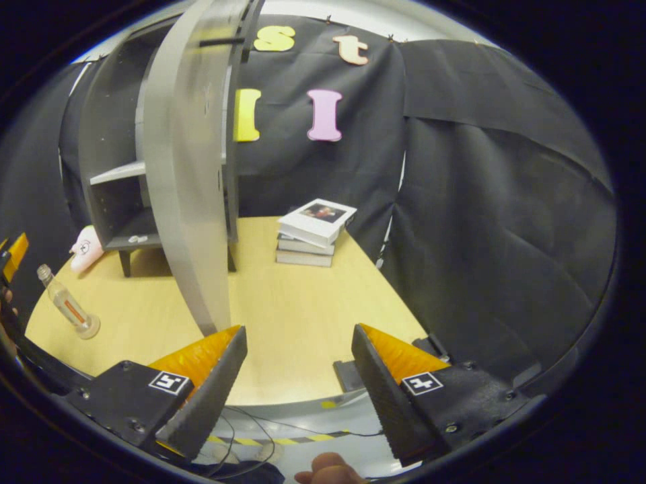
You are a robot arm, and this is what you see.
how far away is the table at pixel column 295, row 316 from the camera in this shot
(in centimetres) Roughly 41.9 centimetres from the viewpoint.
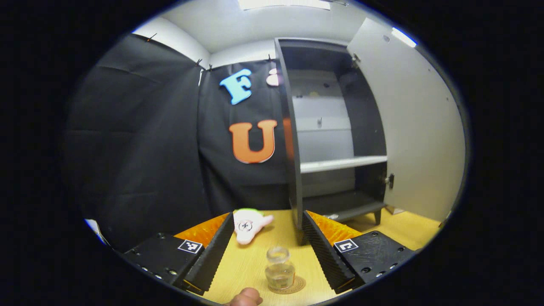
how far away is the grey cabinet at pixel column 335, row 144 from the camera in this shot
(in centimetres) Roughly 63.5 centimetres from the viewpoint.
